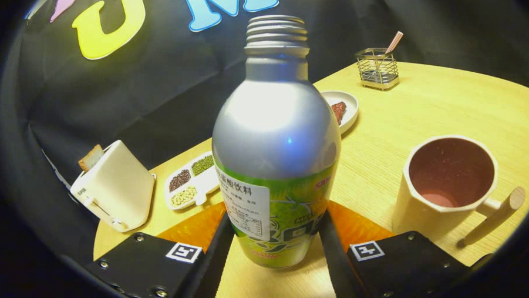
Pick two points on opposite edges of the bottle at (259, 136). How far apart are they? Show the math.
Physical size ~ 5.7 cm
Opposite edges: (214, 126), (339, 155)
Size in the image = sqrt((339 - 214)**2 + (155 - 126)**2) = 128 px
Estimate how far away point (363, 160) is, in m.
0.26
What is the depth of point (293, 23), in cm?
7.3
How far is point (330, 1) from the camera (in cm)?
65.1
